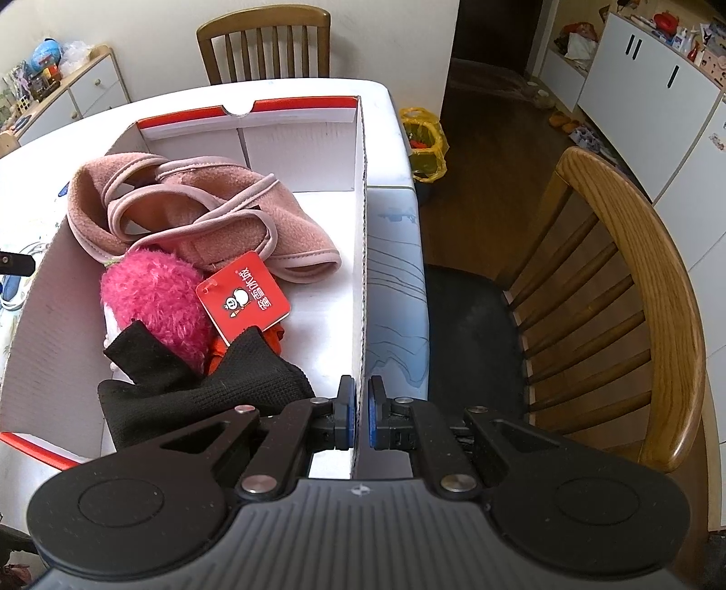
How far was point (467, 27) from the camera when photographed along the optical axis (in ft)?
5.981

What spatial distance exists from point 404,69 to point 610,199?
97.6 centimetres

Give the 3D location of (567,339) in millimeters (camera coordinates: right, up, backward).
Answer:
(672, -112, -982)

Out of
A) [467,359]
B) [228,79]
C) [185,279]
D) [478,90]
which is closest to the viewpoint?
[185,279]

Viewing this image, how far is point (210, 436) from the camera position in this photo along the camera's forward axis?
0.234 feet

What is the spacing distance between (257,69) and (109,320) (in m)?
1.136

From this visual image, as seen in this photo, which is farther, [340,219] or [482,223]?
[482,223]

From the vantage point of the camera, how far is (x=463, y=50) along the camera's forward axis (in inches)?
79.37

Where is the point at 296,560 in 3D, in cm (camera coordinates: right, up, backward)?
(-0.9, -3.5, -3.7)

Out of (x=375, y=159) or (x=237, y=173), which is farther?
(x=375, y=159)

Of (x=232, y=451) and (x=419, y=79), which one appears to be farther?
(x=419, y=79)

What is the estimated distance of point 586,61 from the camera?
1.508 m

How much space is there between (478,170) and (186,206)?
1.524 m

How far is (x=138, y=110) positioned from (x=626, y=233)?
2.607ft

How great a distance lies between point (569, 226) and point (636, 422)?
2.958 ft

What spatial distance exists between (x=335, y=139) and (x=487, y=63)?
2783 mm

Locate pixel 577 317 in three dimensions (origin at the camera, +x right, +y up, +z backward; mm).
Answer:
(339, -18, -468)

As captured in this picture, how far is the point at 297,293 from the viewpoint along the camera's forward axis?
26.0 centimetres

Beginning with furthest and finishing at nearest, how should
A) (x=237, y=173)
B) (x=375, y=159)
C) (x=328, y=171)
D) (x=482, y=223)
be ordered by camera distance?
(x=482, y=223), (x=375, y=159), (x=328, y=171), (x=237, y=173)

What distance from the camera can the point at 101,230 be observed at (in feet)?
0.584

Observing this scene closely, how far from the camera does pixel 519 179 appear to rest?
1441mm

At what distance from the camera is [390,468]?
193 mm

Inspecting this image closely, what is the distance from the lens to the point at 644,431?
2.741 feet
